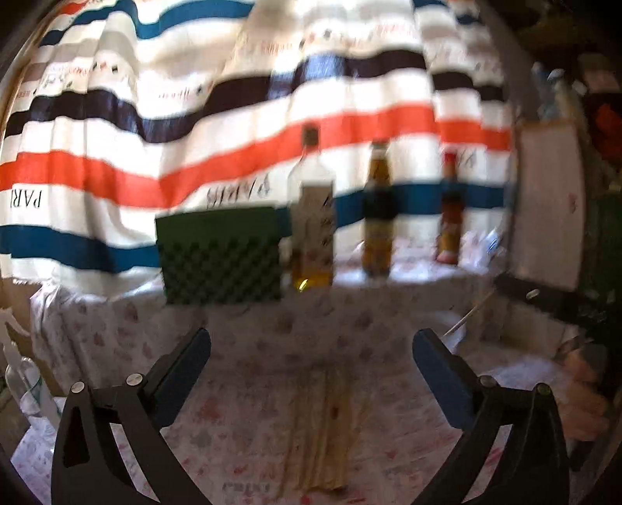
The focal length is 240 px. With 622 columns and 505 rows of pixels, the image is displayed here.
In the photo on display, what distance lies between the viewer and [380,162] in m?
0.374

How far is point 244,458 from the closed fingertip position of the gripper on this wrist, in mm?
224

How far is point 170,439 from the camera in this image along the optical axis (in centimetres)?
20.5

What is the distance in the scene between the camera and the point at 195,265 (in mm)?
296

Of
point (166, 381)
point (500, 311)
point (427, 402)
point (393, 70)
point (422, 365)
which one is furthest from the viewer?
point (500, 311)

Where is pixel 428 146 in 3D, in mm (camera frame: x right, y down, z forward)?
(200, -191, 335)

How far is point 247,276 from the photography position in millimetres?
313

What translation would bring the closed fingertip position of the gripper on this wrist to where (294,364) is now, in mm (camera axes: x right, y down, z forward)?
(-25, 144, 248)

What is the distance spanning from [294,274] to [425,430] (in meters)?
0.305

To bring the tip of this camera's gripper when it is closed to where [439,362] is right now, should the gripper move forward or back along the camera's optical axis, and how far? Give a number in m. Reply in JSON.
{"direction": "back", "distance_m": 0.055}

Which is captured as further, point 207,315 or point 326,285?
point 326,285

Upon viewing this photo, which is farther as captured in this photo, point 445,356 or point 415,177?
point 415,177

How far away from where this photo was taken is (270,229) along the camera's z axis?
30.3cm

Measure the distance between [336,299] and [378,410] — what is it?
0.185 meters

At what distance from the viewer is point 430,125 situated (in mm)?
323

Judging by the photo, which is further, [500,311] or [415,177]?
[500,311]

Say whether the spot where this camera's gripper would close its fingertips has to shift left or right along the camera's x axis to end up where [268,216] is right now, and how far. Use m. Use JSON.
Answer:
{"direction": "left", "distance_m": 0.052}

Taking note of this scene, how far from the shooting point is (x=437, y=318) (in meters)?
0.355

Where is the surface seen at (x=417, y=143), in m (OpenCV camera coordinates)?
(0.180, -0.194, 0.337)

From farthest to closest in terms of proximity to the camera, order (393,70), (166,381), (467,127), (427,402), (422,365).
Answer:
(467,127) → (393,70) → (427,402) → (422,365) → (166,381)

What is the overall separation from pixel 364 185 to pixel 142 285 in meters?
0.438

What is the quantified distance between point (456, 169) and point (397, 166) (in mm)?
166

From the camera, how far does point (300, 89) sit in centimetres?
33.2

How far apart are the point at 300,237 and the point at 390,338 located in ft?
0.807

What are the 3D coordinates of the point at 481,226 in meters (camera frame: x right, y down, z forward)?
(0.380, -0.074, 0.424)

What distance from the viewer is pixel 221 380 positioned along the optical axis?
34.6 centimetres

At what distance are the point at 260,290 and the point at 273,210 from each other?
0.110m
